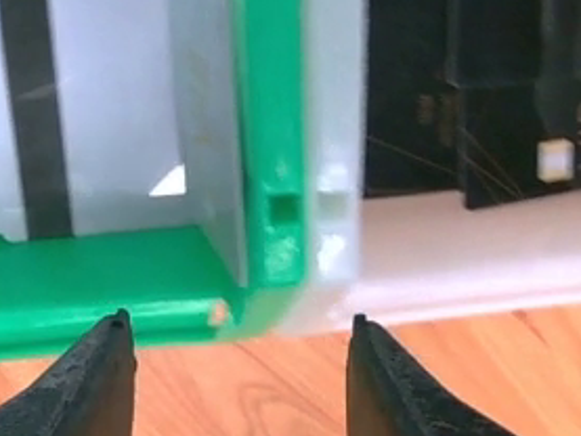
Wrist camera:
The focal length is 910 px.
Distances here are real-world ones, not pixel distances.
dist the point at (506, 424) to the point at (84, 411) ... 0.239 m
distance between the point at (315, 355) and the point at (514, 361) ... 0.068 m
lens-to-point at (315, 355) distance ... 0.288 m
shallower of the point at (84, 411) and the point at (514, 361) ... the point at (84, 411)
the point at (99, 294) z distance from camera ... 0.223 m
